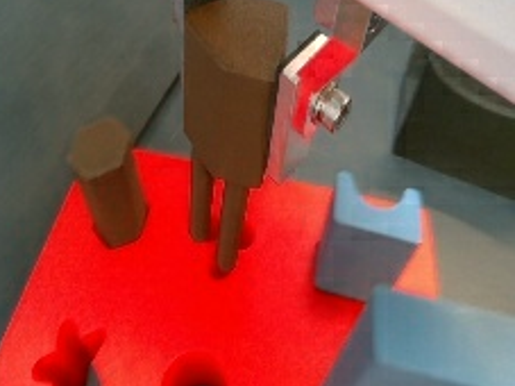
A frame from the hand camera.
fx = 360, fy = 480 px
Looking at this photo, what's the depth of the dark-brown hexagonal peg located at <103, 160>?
Approx. 7.2 inches.

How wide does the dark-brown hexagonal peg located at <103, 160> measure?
Approx. 1.1 inches.

